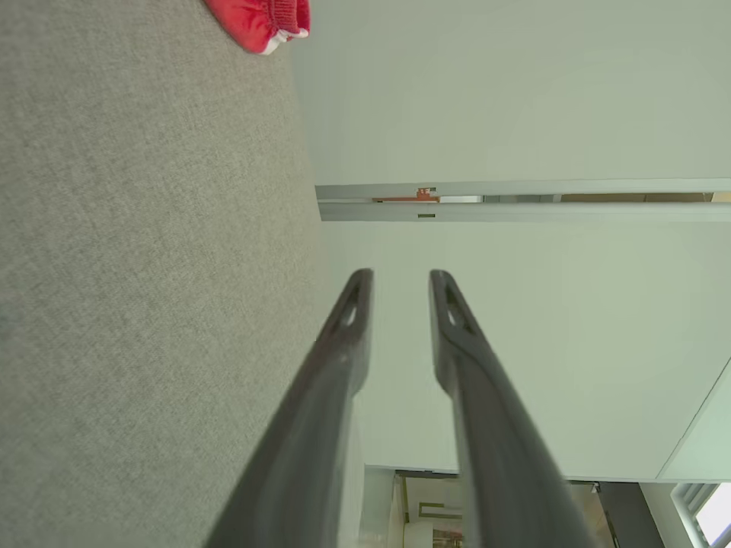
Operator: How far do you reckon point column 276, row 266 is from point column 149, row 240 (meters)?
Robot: The Euclidean distance from point column 276, row 266 to point column 149, row 240 measures 0.131 metres.
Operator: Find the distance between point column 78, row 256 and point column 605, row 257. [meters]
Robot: The real-world distance between point column 78, row 256 and point column 605, row 257 is approximately 0.825 metres.
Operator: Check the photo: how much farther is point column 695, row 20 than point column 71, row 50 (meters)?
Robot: Relative to the camera, point column 695, row 20 is deeper than point column 71, row 50 by 0.343 metres.
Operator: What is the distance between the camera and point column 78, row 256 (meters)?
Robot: In this image, the depth of point column 78, row 256 is roughly 0.145 metres.
